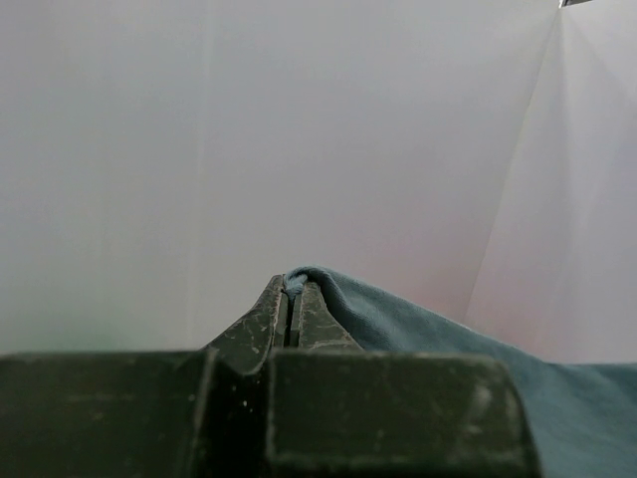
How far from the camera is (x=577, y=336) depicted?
0.880 m

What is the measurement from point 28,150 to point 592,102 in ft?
3.790

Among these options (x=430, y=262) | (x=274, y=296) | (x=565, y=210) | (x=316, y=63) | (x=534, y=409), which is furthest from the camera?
(x=430, y=262)

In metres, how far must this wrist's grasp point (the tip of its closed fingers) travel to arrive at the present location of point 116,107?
0.711

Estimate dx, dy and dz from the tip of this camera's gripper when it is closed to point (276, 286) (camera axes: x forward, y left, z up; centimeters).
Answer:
(-1.6, 0.6, 0.2)

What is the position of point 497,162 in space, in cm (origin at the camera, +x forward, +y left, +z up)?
(105.5, -50.6, 21.7)

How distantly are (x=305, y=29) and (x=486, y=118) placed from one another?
1.715ft

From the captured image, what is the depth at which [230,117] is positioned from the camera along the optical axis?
78.8 cm

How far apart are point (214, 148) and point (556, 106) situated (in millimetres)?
824

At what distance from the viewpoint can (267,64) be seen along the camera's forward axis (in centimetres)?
77.9

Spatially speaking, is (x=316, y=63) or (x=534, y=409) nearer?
(x=534, y=409)

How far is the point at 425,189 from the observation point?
3.321 ft

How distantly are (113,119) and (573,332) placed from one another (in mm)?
1075

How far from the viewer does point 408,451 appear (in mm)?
30

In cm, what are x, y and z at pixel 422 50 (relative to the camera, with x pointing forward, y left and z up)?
(88.5, -25.4, 43.9)

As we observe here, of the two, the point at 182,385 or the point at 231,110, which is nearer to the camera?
the point at 182,385

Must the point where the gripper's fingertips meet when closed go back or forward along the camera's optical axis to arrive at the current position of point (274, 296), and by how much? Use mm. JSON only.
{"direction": "back", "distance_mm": 29}

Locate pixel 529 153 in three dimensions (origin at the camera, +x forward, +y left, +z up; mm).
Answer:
(1016, -572, 233)

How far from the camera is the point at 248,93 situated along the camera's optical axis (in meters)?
0.784

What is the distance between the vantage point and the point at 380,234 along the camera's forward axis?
1015 millimetres

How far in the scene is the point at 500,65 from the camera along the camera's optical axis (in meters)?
0.962

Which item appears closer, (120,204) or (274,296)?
(274,296)

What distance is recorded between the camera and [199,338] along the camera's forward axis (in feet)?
3.072

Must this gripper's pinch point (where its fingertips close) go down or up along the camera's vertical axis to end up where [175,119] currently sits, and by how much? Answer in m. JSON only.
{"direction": "up", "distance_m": 0.256}

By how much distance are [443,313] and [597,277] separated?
0.428 metres

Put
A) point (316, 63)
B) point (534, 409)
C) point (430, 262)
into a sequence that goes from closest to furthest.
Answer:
point (534, 409)
point (316, 63)
point (430, 262)

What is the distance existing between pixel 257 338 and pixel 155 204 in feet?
2.542
